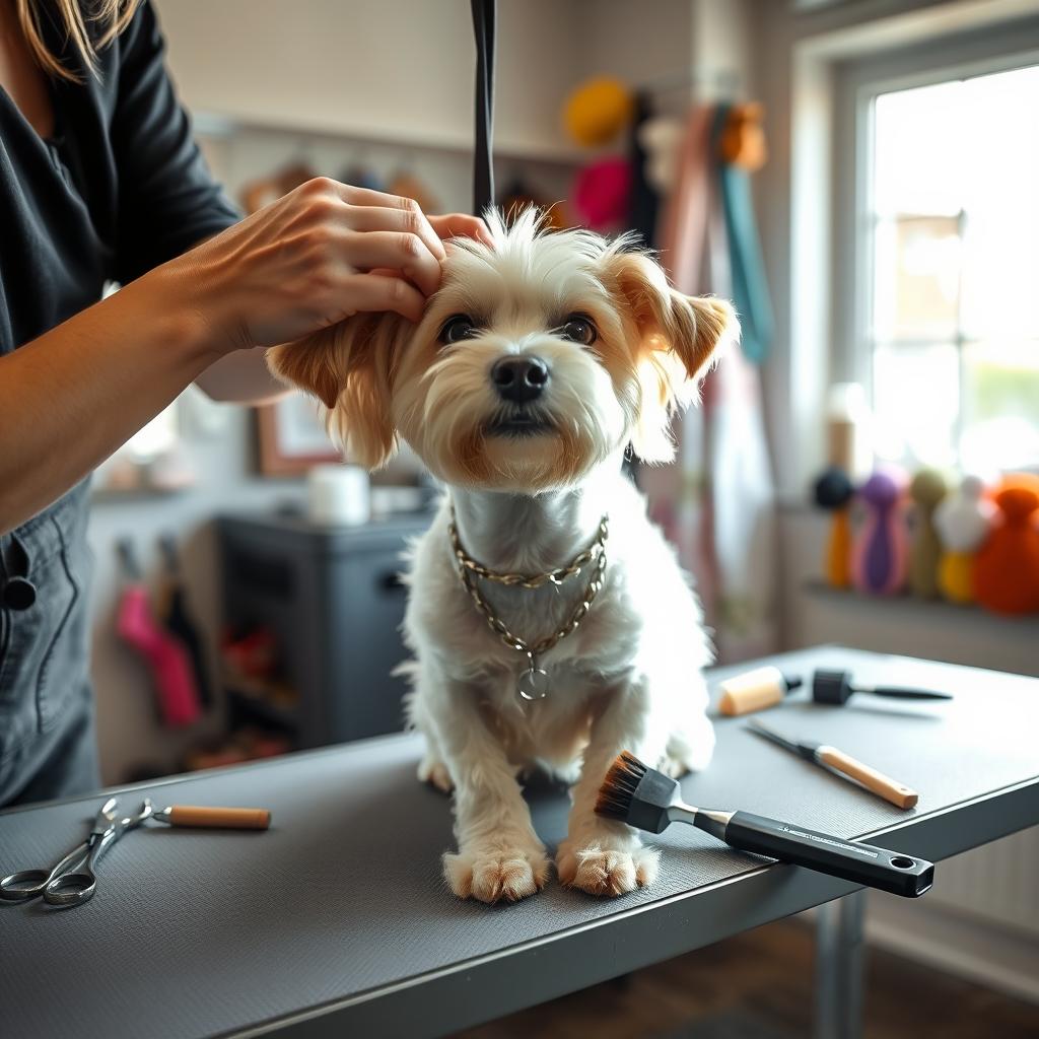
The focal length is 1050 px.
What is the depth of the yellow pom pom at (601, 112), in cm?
272.9
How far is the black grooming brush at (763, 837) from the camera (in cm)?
79.7
